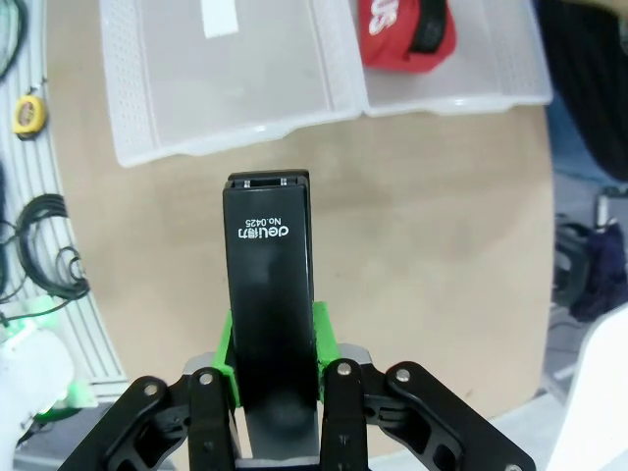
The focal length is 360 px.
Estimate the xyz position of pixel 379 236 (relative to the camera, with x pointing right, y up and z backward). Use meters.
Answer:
(0.071, 0.007, -0.384)

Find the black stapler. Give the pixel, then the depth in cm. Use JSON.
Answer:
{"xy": [270, 293], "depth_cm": 11.0}

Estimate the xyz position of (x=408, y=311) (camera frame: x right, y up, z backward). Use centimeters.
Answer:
(11.3, -8.2, -41.0)

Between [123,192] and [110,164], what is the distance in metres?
0.035

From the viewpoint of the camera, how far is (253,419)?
0.376ft

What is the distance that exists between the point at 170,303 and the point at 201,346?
0.064 m

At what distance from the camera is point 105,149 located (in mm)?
331

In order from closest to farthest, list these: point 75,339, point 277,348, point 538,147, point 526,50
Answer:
point 277,348, point 526,50, point 538,147, point 75,339

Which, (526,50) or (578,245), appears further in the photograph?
(578,245)

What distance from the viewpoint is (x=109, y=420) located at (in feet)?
0.261

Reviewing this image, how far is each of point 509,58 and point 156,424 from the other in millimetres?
440

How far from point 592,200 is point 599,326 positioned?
1.347 m

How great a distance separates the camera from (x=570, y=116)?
38.1 cm

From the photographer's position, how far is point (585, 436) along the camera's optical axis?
0.548 meters

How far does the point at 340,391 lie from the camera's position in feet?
0.305

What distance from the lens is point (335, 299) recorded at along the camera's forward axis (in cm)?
39.7

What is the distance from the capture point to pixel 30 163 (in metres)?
0.445

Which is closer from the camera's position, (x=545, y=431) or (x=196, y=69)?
(x=196, y=69)
